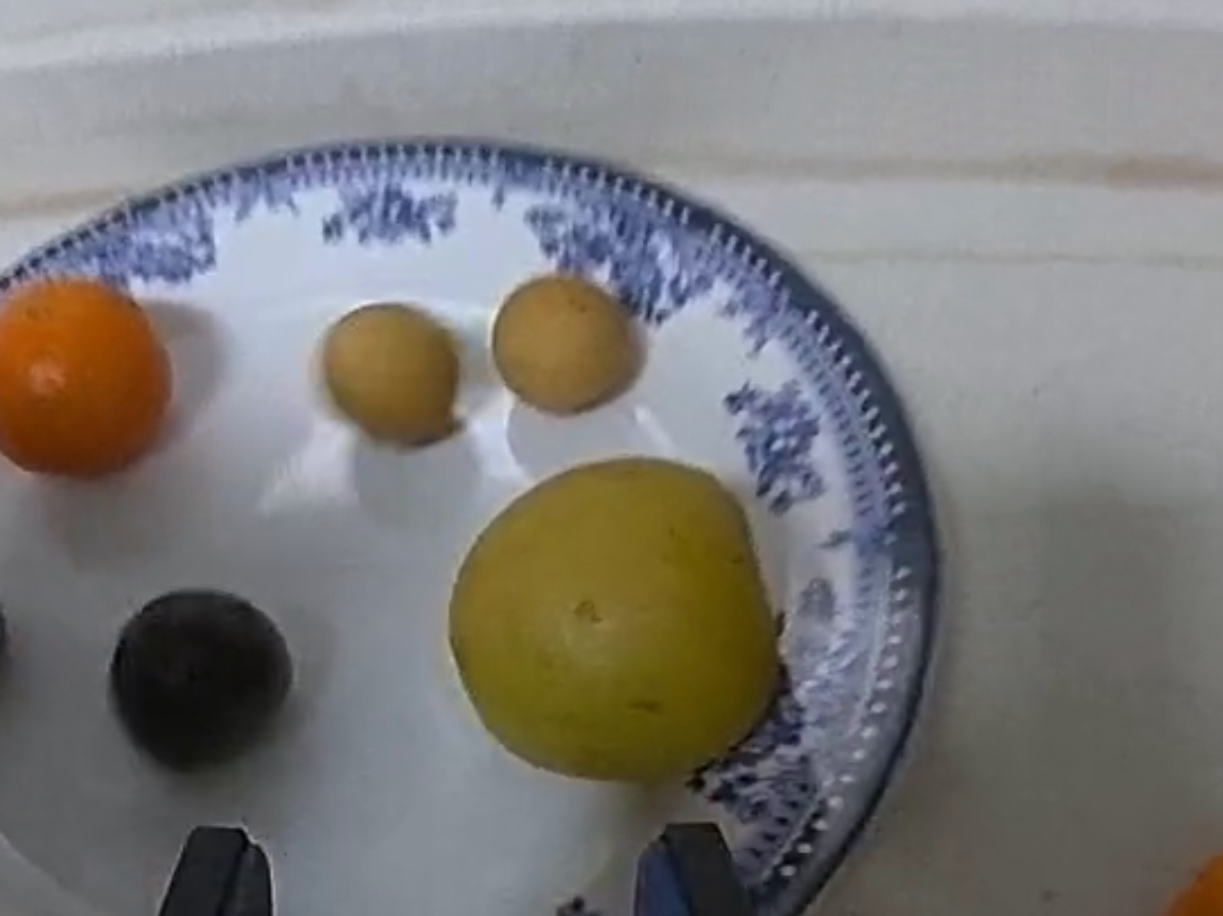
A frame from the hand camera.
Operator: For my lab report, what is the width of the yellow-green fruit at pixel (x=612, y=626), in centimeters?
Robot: 4.5 centimeters
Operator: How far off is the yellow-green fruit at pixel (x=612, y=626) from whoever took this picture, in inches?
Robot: 7.3 inches
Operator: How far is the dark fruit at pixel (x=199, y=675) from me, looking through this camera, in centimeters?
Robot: 21.4 centimeters
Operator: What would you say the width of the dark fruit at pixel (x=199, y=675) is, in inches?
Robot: 1.2 inches
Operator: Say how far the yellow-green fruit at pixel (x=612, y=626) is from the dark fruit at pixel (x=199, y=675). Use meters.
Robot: 0.068 meters
